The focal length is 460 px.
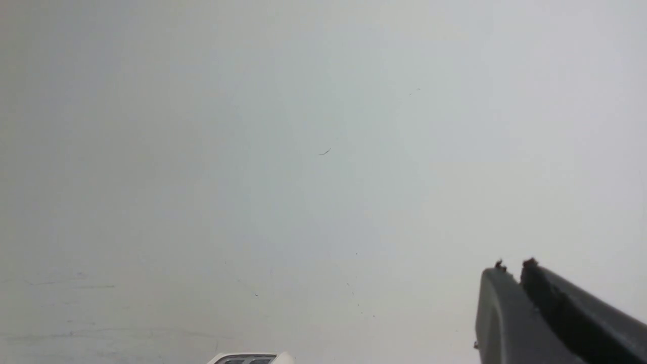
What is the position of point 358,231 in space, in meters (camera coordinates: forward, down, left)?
(0.647, 0.058, -0.036)

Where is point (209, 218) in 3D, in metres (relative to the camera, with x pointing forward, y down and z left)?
(0.658, 0.040, 0.177)

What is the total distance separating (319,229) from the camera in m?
0.65

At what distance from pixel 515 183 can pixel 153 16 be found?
548mm

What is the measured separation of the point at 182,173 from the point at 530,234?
1.617ft

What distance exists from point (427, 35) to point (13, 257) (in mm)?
680

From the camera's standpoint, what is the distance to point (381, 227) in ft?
2.11

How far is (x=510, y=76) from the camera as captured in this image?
0.61 meters

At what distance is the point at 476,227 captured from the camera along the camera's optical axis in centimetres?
63.4

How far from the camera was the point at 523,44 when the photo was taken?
607mm

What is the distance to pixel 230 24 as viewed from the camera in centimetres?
63.3

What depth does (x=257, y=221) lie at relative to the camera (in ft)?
2.15

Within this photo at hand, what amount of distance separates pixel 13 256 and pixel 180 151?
0.991ft

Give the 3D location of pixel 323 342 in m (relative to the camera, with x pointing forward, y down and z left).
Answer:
(0.664, 0.220, 0.014)

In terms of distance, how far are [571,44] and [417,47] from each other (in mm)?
200

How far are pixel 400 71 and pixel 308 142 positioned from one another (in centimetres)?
15.8

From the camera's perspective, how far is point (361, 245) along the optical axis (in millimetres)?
648

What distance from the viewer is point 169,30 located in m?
0.64
